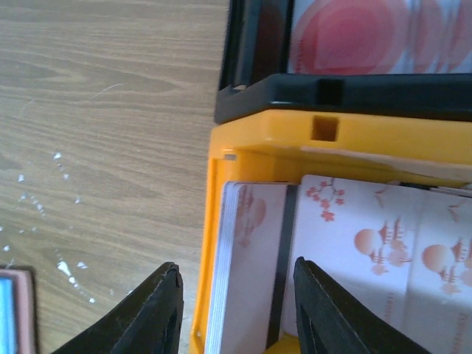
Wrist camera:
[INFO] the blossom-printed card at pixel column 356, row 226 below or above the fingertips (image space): Above.
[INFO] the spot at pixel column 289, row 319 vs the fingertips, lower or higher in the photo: Lower.
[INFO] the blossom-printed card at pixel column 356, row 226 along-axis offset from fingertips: 3.7cm.
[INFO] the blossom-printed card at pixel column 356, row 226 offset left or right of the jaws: Right by 5.4cm.
